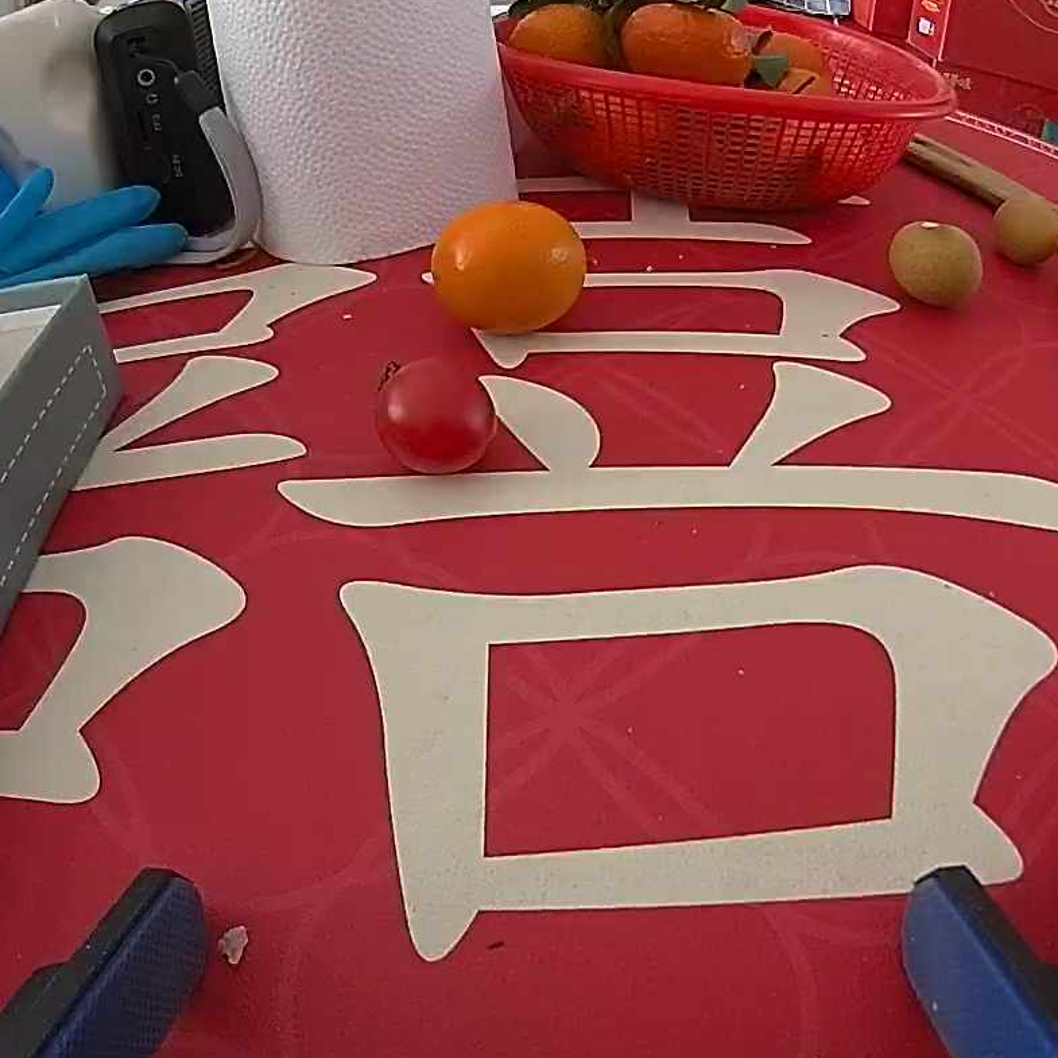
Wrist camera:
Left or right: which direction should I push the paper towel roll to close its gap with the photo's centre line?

Right.

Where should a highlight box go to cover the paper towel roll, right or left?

Left.

